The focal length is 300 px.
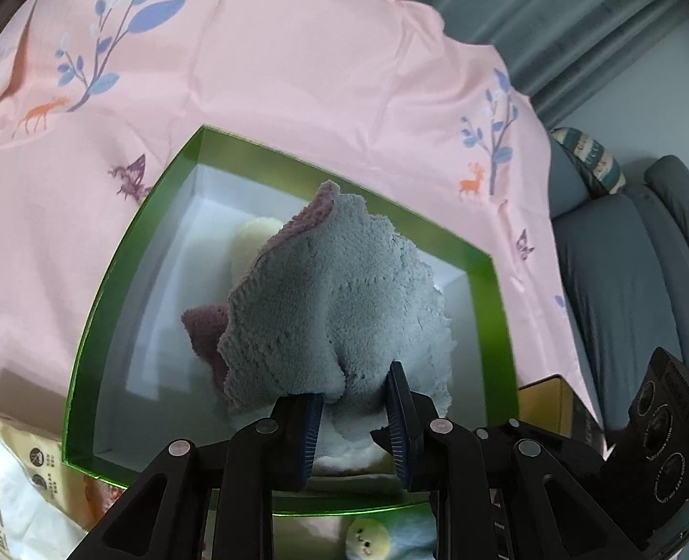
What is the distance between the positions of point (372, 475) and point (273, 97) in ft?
1.183

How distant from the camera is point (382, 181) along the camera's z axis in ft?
1.109

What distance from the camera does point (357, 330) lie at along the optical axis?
0.322ft

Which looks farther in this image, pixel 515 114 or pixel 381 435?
pixel 515 114

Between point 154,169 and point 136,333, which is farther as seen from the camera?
point 154,169

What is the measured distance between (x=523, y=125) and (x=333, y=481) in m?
0.594

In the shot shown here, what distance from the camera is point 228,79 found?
0.252 meters

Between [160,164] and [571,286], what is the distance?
33.96 inches

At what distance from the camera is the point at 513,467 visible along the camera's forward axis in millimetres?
57

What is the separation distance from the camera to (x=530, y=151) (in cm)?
44.6

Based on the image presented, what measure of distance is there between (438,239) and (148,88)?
342 millimetres

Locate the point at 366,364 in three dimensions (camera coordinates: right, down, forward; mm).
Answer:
(7, 28, 97)

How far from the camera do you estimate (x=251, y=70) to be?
25.6 centimetres

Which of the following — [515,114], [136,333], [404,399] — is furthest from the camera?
[515,114]

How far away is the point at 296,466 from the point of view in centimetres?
6.3

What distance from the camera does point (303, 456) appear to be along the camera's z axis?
0.219 ft

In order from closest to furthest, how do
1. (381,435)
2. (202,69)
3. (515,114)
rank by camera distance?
1. (381,435)
2. (202,69)
3. (515,114)

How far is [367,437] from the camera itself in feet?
0.372

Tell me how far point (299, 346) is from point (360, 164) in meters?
0.294

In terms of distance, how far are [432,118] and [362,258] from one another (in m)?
0.375

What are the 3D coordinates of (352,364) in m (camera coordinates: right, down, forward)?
(0.002, 0.029, 0.096)

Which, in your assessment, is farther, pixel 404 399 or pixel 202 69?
pixel 202 69

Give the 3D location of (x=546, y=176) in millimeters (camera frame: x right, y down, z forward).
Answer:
(428, -229, 499)
